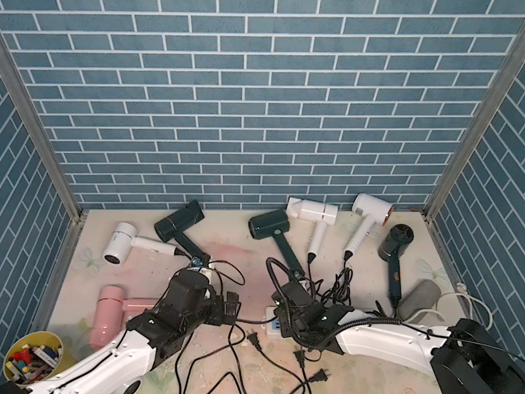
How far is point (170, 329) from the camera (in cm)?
62.7
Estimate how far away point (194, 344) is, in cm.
93.8
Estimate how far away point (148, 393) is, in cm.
86.3
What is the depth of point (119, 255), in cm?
107.0
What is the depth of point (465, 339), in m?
0.488
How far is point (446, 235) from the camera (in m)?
1.199
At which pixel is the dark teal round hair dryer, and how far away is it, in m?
(399, 236), 1.027 m
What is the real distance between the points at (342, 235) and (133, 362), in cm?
81.3
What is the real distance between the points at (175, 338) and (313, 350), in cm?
24.1
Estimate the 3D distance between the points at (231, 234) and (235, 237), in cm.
1.4
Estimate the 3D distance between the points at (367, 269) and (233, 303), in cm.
50.7
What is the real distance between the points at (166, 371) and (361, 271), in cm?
60.8
